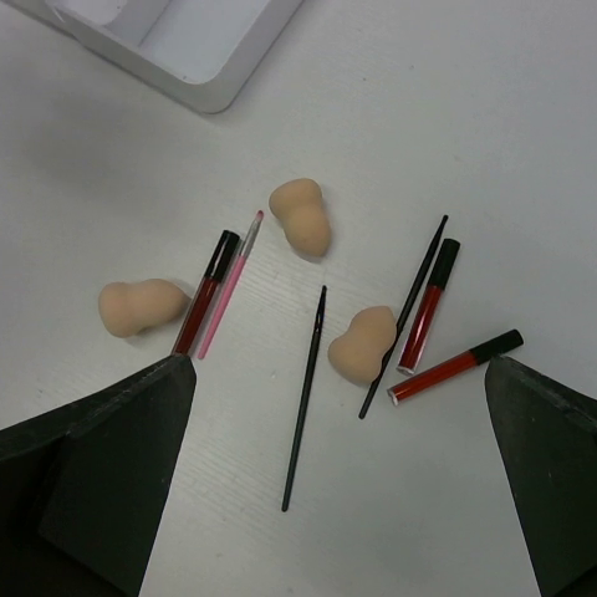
To place the black pencil at column 305, row 398 at the red pencil at column 210, row 290, the robot would have to move it horizontally to the left in the image.
In image terms, the vertical direction the red pencil at column 210, row 290 must move to reach the black pencil at column 305, row 398 is down.
